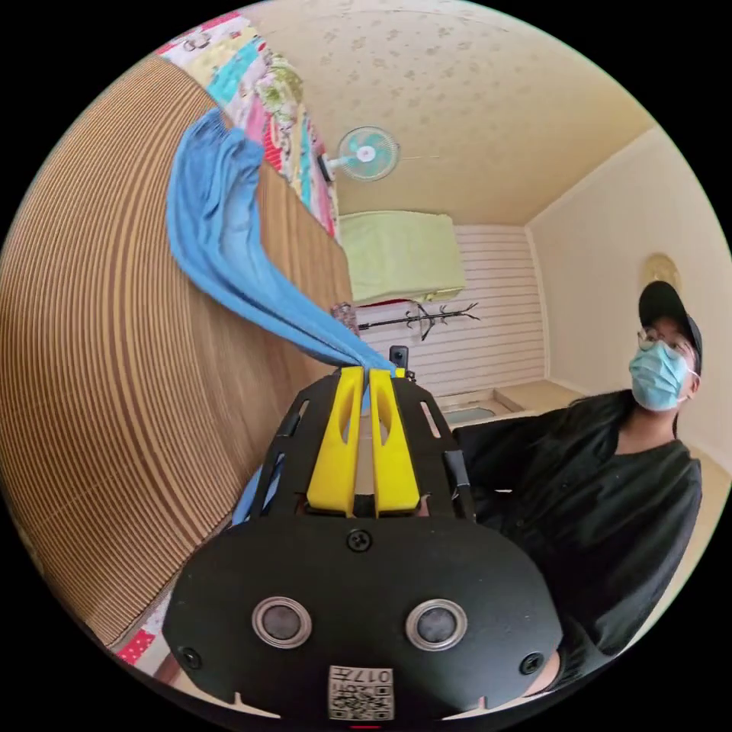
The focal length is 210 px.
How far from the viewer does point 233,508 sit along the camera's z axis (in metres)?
0.24

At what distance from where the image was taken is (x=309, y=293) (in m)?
0.76

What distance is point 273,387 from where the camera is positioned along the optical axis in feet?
1.43

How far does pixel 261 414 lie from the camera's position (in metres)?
0.38

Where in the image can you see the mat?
(100, 397)

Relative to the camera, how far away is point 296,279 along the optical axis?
0.65m

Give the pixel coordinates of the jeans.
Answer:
(221, 236)
